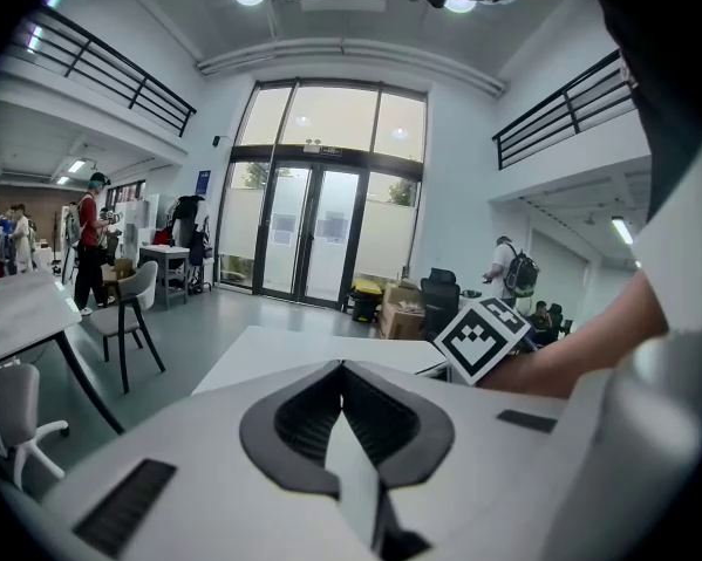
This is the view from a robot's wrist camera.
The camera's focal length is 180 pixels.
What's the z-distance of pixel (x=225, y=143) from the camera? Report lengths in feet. ~7 ft.
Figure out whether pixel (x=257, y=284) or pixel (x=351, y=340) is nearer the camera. Pixel (x=351, y=340).
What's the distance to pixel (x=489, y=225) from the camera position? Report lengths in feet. ~8 ft.
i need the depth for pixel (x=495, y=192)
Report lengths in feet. ~8 ft.
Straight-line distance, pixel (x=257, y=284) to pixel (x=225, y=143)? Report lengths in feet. ~9 ft.
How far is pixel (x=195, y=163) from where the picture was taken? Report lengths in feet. ~7 ft.
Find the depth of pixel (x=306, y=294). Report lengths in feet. ~10 ft.
